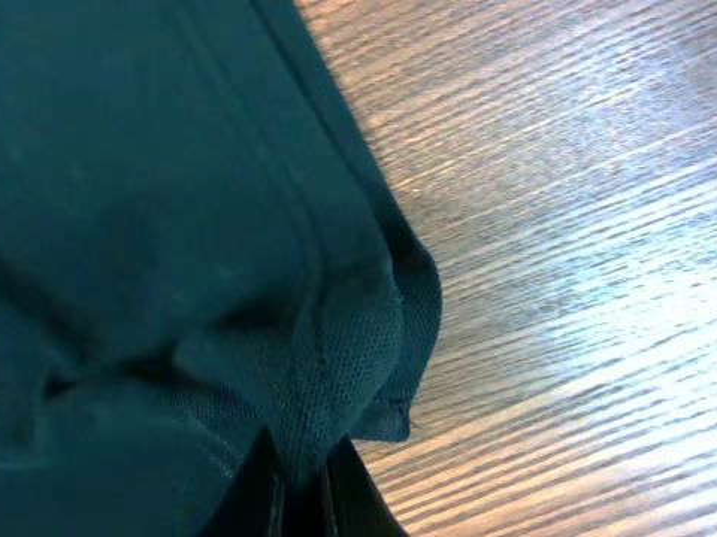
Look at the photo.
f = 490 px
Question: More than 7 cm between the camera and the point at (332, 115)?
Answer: yes

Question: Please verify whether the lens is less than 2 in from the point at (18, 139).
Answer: no

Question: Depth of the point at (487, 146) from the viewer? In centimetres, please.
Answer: 13.1 cm

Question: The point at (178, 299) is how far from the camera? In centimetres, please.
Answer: 13.7 cm

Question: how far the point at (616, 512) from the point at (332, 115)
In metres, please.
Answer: 0.148 m

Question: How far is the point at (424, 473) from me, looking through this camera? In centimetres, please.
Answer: 15.2 cm

